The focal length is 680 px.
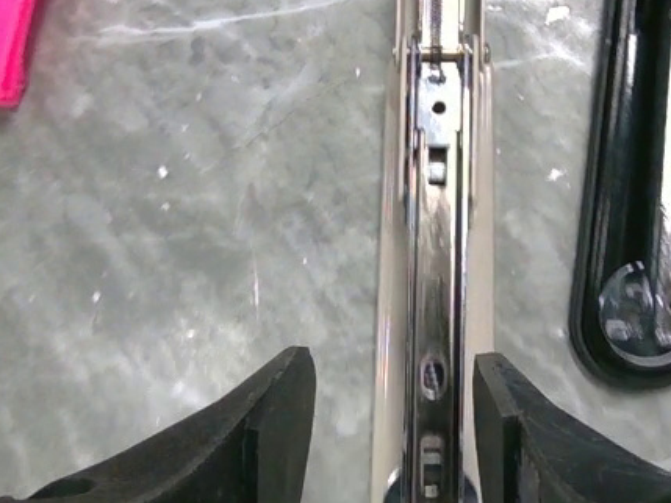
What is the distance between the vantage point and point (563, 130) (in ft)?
0.653

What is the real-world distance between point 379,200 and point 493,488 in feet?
0.366

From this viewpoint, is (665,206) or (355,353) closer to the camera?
(665,206)

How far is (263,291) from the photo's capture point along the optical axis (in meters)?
0.213

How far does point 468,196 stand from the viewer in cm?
19.0

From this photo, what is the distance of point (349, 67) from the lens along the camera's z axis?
21.2 cm

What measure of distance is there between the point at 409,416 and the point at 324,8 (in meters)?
0.126

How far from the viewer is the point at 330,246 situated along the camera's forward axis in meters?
0.210

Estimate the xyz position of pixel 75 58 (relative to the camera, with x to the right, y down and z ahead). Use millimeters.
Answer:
(-81, -61, 228)

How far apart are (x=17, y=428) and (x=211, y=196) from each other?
0.315 ft

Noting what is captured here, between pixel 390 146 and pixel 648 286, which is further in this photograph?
pixel 390 146

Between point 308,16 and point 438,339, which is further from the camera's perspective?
point 308,16

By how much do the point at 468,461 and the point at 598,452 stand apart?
117 millimetres

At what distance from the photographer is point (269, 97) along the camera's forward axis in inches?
8.49

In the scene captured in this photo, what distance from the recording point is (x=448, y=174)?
18.7 cm

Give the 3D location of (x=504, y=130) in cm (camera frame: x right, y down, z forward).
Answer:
(5.1, -3.7, 20.2)

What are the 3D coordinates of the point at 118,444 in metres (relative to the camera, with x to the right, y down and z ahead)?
(-0.067, 0.060, 0.218)

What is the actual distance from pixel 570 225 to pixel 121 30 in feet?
0.500

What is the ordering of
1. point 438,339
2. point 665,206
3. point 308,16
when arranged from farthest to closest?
point 308,16 > point 438,339 > point 665,206

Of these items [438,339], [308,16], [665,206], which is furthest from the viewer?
[308,16]

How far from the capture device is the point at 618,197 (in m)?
0.186

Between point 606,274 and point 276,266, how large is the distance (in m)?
0.098

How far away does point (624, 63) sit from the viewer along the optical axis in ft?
0.618
